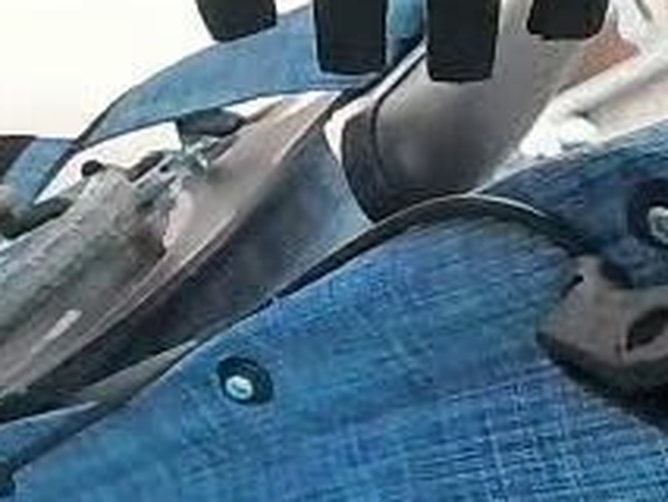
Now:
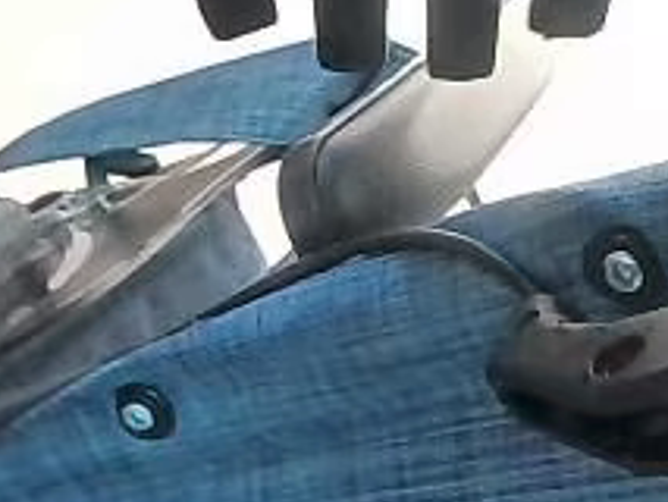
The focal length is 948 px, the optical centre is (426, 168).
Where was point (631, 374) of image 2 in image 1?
on the gripper
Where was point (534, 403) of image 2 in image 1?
moved
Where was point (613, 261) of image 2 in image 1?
moved
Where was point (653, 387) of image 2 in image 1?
on the gripper
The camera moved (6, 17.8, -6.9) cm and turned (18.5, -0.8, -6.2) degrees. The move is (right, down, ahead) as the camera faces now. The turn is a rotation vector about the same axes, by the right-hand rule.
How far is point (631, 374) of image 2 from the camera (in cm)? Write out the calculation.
Match in image 1: it moves with the camera, so can't triangulate
Depth: about 11.2 cm
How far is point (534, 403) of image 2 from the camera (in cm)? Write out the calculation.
Match in image 1: it moved, so can't triangulate
Depth: about 12.8 cm
